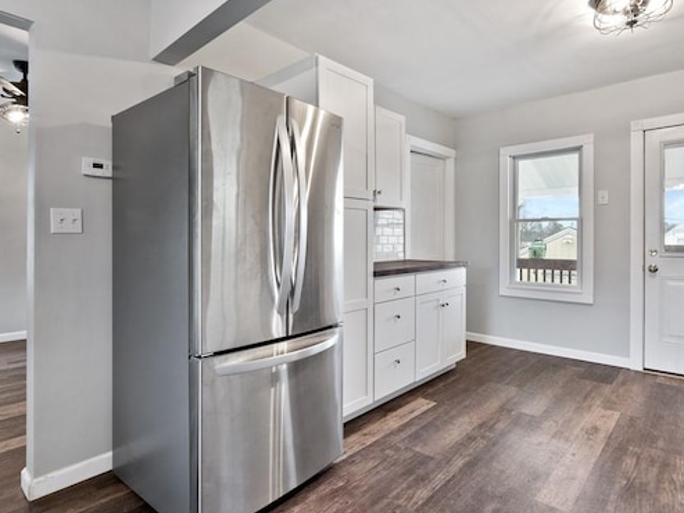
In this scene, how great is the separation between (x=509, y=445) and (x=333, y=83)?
7.64 ft

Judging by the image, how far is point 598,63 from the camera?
2.92 m

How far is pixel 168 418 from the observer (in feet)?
5.46

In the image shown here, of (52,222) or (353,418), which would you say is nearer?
(52,222)

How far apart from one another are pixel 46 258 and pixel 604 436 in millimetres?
3098

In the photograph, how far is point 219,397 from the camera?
1.55 meters

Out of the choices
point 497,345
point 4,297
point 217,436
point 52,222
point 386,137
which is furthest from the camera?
point 4,297

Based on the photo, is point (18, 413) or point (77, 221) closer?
point (77, 221)

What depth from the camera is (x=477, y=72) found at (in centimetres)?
318

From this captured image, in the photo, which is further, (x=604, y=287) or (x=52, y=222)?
(x=604, y=287)

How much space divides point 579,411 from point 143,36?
3.48 m

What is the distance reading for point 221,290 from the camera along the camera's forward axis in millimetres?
1559

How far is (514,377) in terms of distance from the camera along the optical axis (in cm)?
318

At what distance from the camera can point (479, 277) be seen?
428cm

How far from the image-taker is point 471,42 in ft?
8.83

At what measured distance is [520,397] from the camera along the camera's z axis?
2800 millimetres

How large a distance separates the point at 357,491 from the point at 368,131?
205 cm

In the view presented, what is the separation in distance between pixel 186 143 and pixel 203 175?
15cm

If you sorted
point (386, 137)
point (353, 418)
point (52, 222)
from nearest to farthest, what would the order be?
point (52, 222) < point (353, 418) < point (386, 137)

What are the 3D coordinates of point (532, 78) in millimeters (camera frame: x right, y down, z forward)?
(1669, -1562, 3257)

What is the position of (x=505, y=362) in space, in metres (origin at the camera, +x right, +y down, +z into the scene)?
(1.54, 0.99, 3.57)

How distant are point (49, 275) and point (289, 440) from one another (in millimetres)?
1336

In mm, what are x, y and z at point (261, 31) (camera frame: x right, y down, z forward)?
(-530, -1520, 2674)
